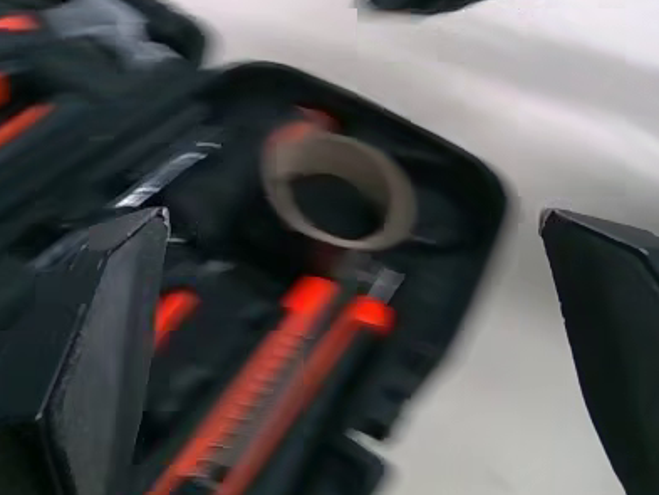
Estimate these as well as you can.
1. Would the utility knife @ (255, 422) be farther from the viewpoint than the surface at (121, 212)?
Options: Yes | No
No
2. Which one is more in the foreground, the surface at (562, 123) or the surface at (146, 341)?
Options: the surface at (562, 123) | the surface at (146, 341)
the surface at (146, 341)
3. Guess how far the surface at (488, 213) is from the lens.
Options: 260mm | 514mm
260mm
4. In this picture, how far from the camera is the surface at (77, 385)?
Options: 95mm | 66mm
66mm
